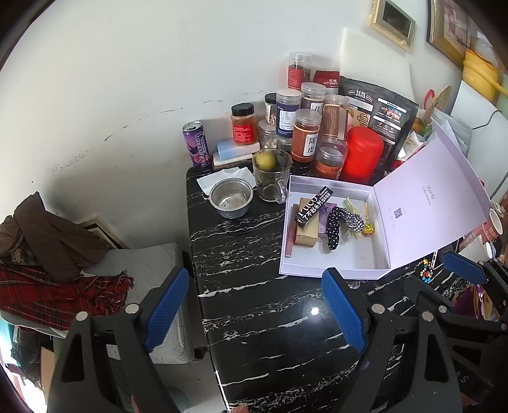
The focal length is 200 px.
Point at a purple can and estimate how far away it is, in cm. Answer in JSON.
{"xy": [193, 129], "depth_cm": 44.8}
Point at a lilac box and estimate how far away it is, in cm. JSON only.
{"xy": [418, 205], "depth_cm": 27.8}
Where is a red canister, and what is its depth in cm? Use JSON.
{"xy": [364, 144], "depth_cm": 38.8}
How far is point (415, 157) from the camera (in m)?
0.309
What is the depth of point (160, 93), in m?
0.381
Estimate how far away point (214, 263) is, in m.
0.394
